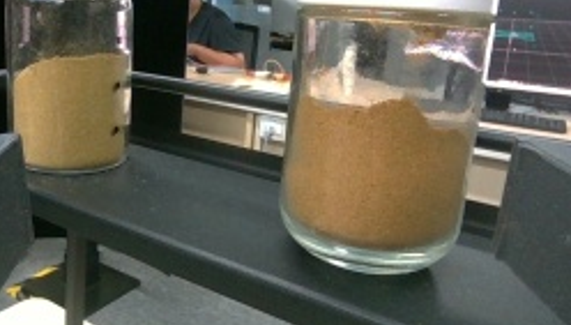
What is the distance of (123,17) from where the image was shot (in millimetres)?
218

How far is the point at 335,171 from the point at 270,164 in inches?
4.05

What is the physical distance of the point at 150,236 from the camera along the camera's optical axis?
17.4 centimetres

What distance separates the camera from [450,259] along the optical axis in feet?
0.62

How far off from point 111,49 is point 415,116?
13.9 cm

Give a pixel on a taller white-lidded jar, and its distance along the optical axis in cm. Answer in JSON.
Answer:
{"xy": [387, 127], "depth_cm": 14.9}

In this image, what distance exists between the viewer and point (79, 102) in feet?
0.70

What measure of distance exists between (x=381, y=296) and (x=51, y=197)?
5.06 inches

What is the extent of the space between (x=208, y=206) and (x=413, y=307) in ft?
0.29

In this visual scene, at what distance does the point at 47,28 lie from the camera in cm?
19.7

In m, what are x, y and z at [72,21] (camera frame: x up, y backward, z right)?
(0.060, -0.199, -0.091)

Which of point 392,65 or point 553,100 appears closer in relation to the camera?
point 392,65

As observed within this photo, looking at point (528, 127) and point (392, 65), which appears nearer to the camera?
point (392, 65)

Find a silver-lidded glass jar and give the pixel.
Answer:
(70, 67)

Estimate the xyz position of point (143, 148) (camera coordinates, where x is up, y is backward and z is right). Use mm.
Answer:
(8, -275, -80)

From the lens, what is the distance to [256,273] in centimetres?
16.1

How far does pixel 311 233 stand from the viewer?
0.539 ft

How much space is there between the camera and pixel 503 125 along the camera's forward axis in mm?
1343
